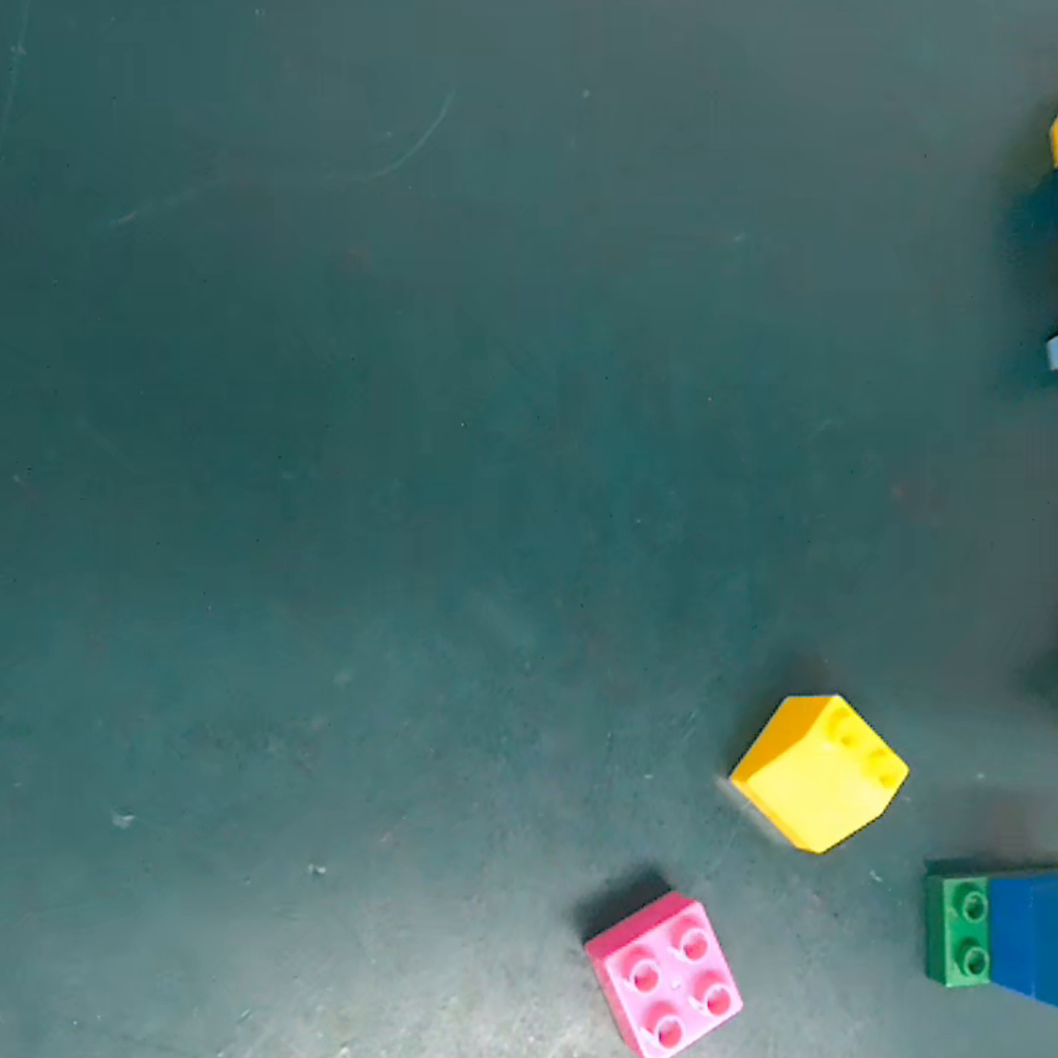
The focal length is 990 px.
Which direction, left or right in the image, do you nudge the yellow brick near (822, 777) to move it nearer the pink square lego brick near (655, 960)? Return JSON.
Answer: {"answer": "left"}
When the yellow brick near (822, 777) is spotted after the pink square lego brick near (655, 960) during a straight side-to-side glance across the photo, toward which side, right or left, is the glance moving? Return JSON.
Answer: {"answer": "right"}
